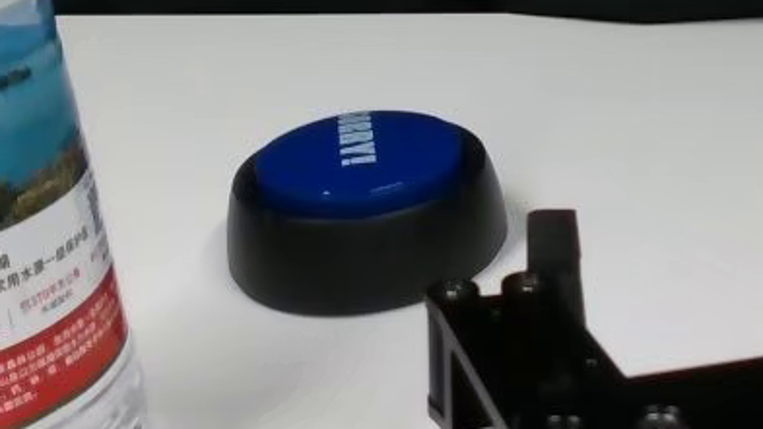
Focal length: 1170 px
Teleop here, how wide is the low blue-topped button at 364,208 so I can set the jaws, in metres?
0.083 metres
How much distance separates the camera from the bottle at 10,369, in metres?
0.237 metres
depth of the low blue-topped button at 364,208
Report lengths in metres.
0.336 metres
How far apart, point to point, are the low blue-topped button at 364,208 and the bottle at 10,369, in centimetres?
11.5 centimetres
